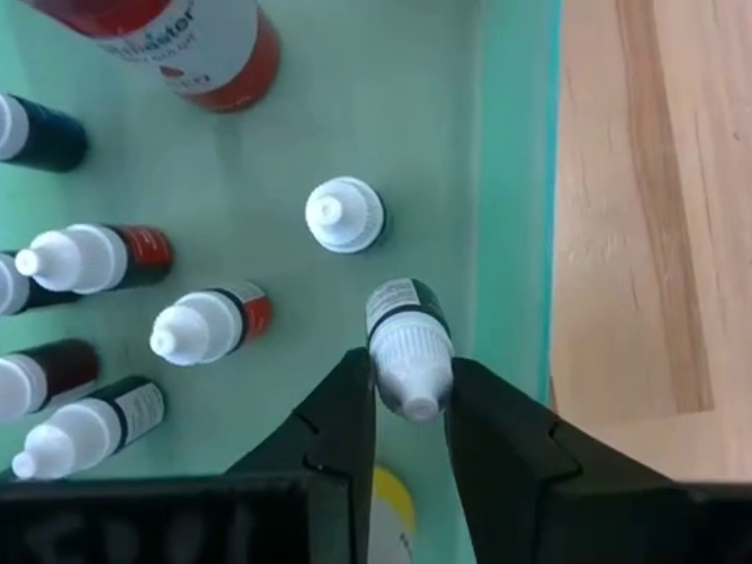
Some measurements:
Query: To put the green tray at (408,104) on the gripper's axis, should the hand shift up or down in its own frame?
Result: up
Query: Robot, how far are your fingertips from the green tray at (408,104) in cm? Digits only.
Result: 8.2
